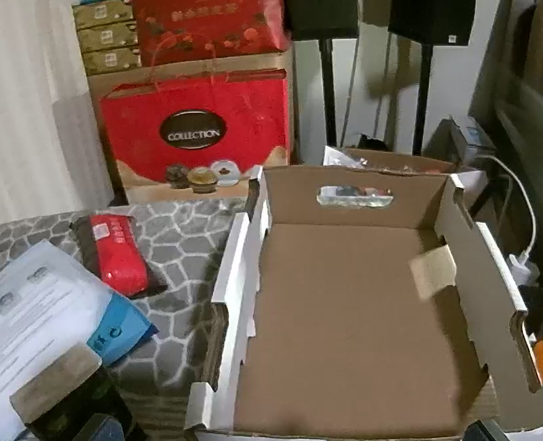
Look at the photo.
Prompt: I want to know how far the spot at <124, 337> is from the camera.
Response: 23.4 centimeters

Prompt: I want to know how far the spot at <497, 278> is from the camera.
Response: 24.1 centimeters

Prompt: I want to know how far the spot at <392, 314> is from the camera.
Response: 28.9 centimeters

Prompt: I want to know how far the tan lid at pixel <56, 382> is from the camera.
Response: 17.1 centimeters

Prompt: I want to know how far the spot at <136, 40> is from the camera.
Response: 72.3 centimeters

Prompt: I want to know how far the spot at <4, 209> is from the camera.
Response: 55.5 centimeters

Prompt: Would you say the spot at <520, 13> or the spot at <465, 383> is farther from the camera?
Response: the spot at <520, 13>

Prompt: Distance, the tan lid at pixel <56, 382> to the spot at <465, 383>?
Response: 24.6 centimeters

